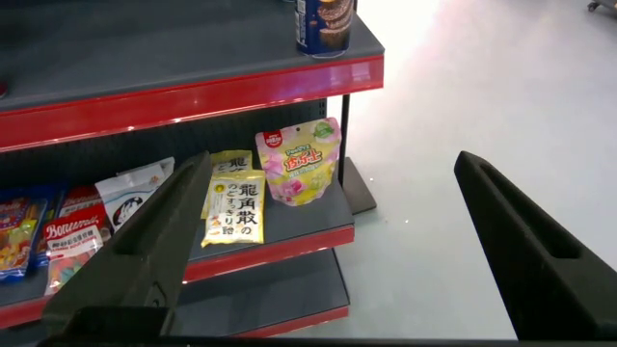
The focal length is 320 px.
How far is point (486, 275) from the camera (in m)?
1.245
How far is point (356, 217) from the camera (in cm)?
139.8
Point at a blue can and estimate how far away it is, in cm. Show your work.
Pixel: (324, 15)
Edges: (296, 28), (350, 28)
Size in the image = 350 - 296 = 54 px
Physical size ≈ 6.3 cm
Distance = focal length · physical size / size in the image = 320 · 6.3 / 54 = 37.3 cm
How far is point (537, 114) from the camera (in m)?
1.770
